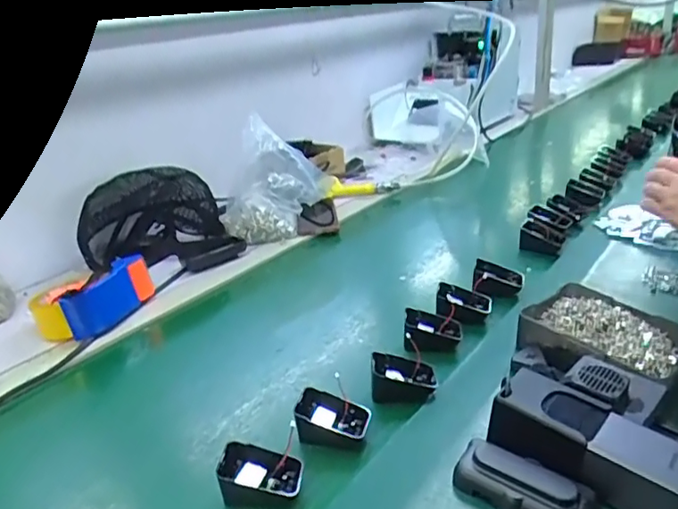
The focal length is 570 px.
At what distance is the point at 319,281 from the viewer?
3.258ft

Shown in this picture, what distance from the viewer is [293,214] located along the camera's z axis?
101.4 centimetres

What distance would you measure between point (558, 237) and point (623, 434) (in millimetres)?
505

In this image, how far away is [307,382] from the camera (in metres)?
0.63

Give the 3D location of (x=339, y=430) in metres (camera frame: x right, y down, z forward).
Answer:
(0.000, 0.164, 0.528)

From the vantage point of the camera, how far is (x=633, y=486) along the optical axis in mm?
430

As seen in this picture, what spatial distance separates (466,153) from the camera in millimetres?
1412

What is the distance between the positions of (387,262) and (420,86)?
722 millimetres

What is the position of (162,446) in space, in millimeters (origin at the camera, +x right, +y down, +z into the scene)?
(-243, 265, 780)

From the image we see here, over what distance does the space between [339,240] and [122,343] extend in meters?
0.43

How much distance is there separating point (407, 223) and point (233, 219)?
14.26 inches

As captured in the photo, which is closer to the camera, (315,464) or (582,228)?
(315,464)

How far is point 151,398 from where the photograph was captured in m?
0.79

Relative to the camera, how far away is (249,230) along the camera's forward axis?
1008mm

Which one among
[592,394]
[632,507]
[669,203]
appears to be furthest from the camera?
[669,203]

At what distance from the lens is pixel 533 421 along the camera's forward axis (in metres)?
0.47

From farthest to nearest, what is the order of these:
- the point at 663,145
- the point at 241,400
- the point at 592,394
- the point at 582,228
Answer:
the point at 663,145 → the point at 582,228 → the point at 241,400 → the point at 592,394

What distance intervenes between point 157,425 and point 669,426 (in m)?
0.62

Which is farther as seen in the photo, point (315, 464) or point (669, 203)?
point (669, 203)

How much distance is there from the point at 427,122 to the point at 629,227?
2.463 ft

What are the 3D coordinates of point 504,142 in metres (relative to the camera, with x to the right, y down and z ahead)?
(0.461, -0.312, 1.576)

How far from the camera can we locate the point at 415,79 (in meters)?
1.65
